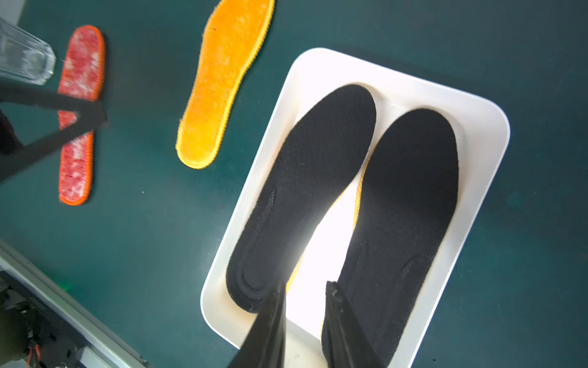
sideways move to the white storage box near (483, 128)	15 centimetres right
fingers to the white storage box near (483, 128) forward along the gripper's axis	12 centimetres
